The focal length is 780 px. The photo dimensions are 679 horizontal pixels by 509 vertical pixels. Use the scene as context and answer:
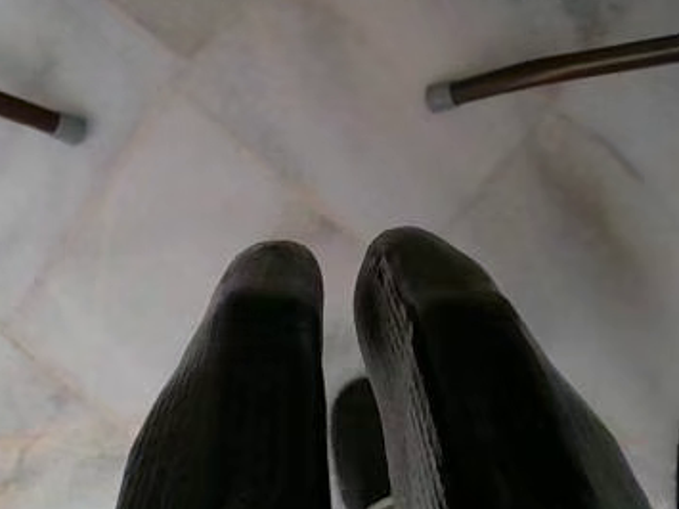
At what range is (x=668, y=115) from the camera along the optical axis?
72.6 cm

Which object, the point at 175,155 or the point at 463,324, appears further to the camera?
the point at 175,155

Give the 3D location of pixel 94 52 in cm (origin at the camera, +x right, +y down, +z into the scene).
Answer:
(-23.2, -19.2, 71.5)

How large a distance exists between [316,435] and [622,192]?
0.699 metres

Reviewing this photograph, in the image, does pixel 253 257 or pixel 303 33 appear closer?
pixel 253 257

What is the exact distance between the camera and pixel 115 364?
26.83 inches

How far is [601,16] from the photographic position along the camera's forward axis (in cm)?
74.1

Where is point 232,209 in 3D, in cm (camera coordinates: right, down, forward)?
(-9.7, -4.1, 70.0)

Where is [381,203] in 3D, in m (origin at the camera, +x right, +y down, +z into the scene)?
(0.037, -0.047, 0.705)

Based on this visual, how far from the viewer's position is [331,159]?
0.708 meters

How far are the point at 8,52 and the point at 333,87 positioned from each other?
313 millimetres

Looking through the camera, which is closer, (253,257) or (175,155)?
(253,257)

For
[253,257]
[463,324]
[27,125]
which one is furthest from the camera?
[27,125]

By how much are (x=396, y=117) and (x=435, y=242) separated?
0.636m

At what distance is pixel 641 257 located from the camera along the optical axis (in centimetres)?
70.8

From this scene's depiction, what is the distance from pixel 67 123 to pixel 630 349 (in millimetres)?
539

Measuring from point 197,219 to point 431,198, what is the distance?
0.211 metres

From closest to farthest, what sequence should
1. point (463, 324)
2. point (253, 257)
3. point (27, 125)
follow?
1. point (463, 324)
2. point (253, 257)
3. point (27, 125)

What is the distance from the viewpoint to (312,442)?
2.64 inches

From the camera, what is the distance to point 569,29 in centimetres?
73.6

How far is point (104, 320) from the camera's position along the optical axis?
685 mm

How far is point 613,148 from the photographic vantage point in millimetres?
719

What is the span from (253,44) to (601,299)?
391mm
